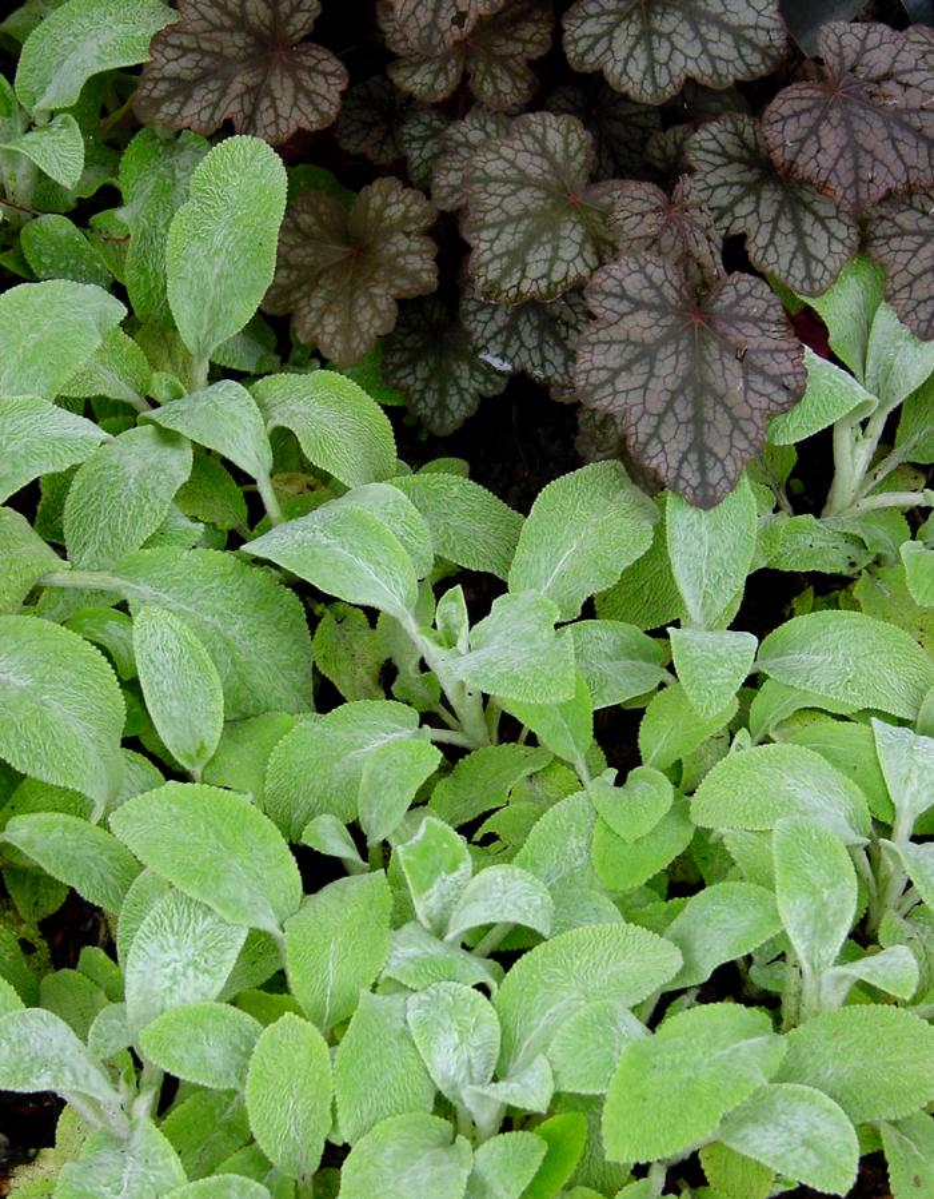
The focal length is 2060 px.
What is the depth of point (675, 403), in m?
0.693
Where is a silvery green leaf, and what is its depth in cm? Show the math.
Pixel: (224, 241)
Endpoints: (198, 358), (251, 139)
Size in the image = sqrt((251 - 198)^2 + (358 - 139)^2) = 225 px
Actual size: about 8.0 cm
Distance from the camera = focal length * actual size / size in the image = 2060 * 8.0 / 225 = 73.2 cm
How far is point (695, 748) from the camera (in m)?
0.681
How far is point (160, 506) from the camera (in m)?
0.701
